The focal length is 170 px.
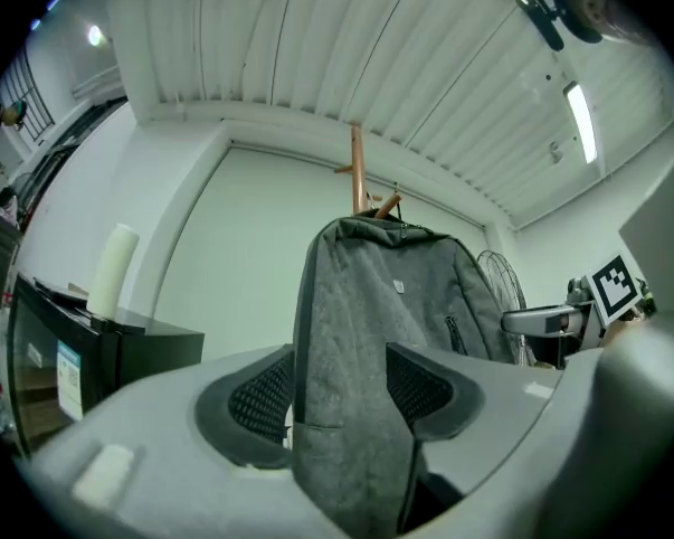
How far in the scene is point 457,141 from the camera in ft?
4.334

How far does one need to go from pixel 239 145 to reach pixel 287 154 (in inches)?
18.99

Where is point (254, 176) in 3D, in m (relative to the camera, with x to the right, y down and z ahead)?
(-0.686, -0.771, 1.206)

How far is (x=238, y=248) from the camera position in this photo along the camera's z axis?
99.2 cm

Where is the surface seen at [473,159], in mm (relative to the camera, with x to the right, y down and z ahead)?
(1632, -1313, 1461)

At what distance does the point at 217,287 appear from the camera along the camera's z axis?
2.877 feet

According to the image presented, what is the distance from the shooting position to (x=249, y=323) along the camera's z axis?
878 mm

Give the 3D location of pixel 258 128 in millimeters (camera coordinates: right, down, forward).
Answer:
(-700, -1258, 1153)

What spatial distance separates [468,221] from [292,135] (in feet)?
8.016

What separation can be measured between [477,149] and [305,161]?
1948mm

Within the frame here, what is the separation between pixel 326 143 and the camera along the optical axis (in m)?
1.311

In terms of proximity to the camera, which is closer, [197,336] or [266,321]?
[197,336]

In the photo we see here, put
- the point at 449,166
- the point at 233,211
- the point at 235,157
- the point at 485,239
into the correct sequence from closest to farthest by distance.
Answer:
the point at 233,211 < the point at 235,157 < the point at 449,166 < the point at 485,239

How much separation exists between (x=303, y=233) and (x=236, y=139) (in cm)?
120.1

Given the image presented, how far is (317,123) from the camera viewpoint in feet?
4.122

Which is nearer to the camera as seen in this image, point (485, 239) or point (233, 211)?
point (233, 211)

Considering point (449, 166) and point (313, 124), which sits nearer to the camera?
point (313, 124)

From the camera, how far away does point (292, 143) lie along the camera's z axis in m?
1.304

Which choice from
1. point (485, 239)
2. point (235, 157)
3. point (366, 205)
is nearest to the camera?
point (366, 205)

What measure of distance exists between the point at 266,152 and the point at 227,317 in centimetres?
144.3

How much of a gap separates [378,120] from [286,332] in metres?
1.987

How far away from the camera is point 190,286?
2.698 ft

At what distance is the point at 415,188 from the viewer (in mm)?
1703
